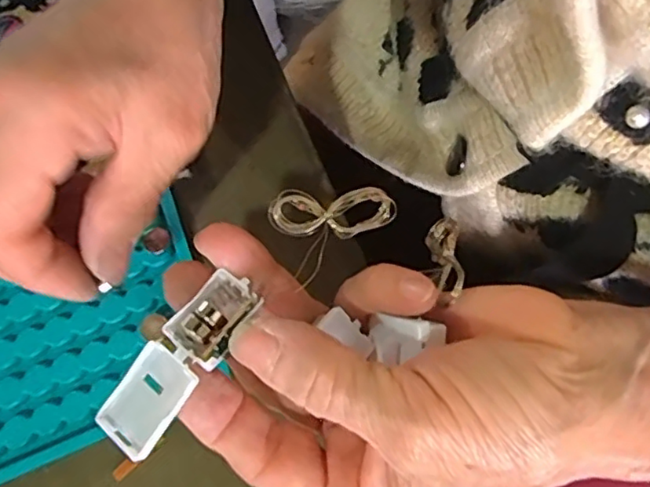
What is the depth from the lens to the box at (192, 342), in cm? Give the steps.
Edges: (244, 278), (114, 444)
True size parallel to the image plane: about 6.2 cm
Apparent size = sqrt((244 - 114)^2 + (444 - 278)^2) = 211 px
Focal length: about 600 px
Depth = focal length * true size / apparent size = 600 * 6.2 / 211 = 17.6 cm
